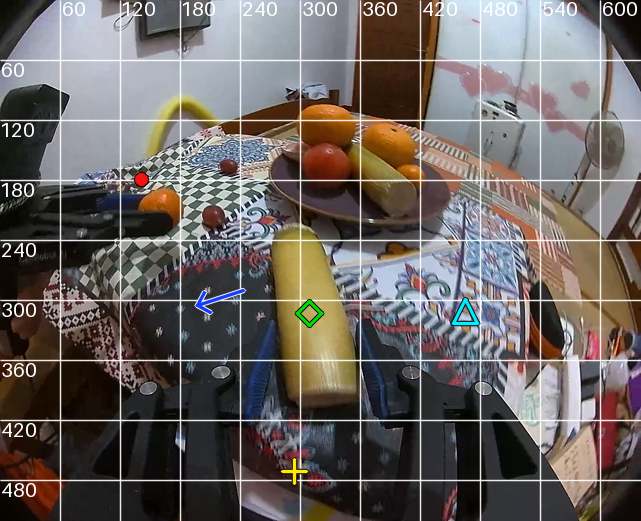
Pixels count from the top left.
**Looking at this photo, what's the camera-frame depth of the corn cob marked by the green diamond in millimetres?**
That's 118 millimeters.

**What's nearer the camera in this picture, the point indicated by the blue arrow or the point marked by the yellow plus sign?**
The point marked by the yellow plus sign is nearer.

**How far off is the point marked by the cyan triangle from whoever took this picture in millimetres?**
That's 159 millimeters.

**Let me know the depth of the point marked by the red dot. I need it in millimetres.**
Close to 302 millimeters.

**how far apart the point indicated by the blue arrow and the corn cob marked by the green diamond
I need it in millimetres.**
Looks like 86 millimeters.

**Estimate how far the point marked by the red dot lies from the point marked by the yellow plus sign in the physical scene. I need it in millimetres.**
Best guess: 408 millimeters.

